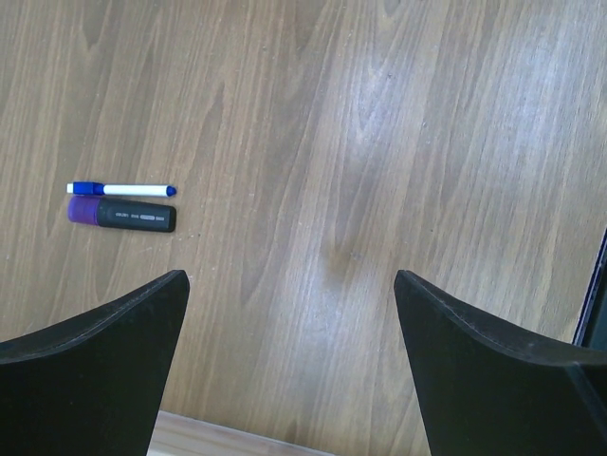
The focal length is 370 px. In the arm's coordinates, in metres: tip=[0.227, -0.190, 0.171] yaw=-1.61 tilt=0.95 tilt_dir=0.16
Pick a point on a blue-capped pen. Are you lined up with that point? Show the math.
Blue-capped pen: pixel (77, 187)
Spot straight below the gripper: (349, 264)
Gap right in the picture ~ -0.253 m
Gap up in the picture ~ 0.070 m
Picture right, in the arm's axes = (cos(yaw), sin(yaw)) = (cos(-1.61), sin(-1.61)) = (-0.039, -0.999)
Picture up, in the arm's axes = (-sin(yaw), cos(yaw)) = (0.999, -0.039)
Move = gap right * picture right + gap up * picture up = -0.253 * (-0.039, -0.999) + 0.070 * (0.999, -0.039) = (0.080, 0.250) m
Target = tip + move = (0.227, -0.190) + (0.080, 0.250) = (0.307, 0.060) m
Distance to move = sqrt(0.080**2 + 0.250**2) = 0.262 m
Lined up (within 0.02 m)? 0.262 >= 0.02, so no
